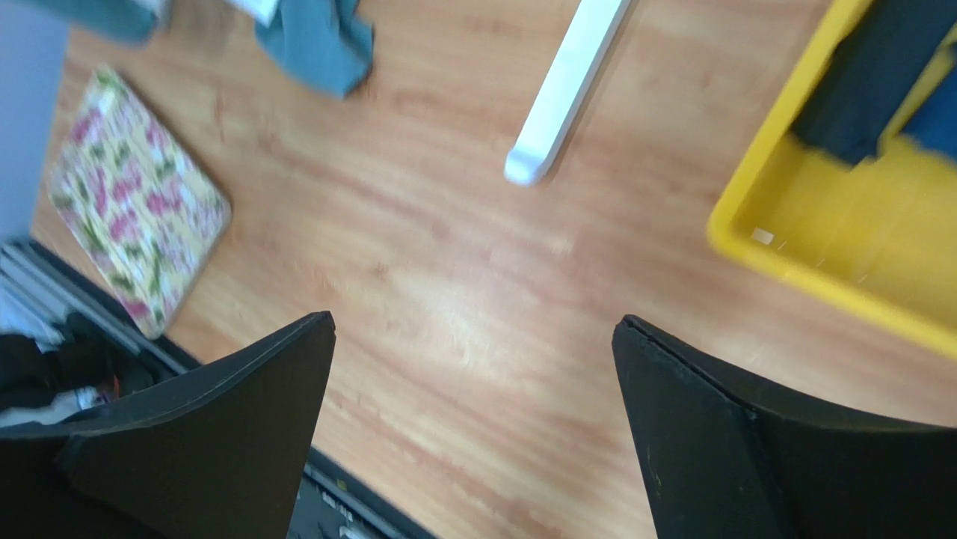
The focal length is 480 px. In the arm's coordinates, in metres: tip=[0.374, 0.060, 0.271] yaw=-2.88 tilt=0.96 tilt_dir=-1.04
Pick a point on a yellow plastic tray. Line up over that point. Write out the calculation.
Yellow plastic tray: at (842, 229)
Going straight down, the gripper lands at: (592, 297)
Error right in the image: about 0.164 m
Error up in the image: about 0.045 m
Image right, in the arm's axes = (cos(yaw), sin(yaw)) = (cos(-2.88), sin(-2.88)) = (-0.966, -0.259)
Image up, in the arm's axes = (-sin(yaw), cos(yaw)) = (0.259, -0.966)
Move = error right * image right + error up * image up = 0.164 * (-0.966, -0.259) + 0.045 * (0.259, -0.966) = (-0.147, -0.086) m
Target = tip + move = (0.374, 0.060) + (-0.147, -0.086) = (0.227, -0.026) m
Distance to move = sqrt((-0.147)^2 + (-0.086)^2) = 0.170 m
Already lined up (within 0.02 m)? 0.170 >= 0.02, so no
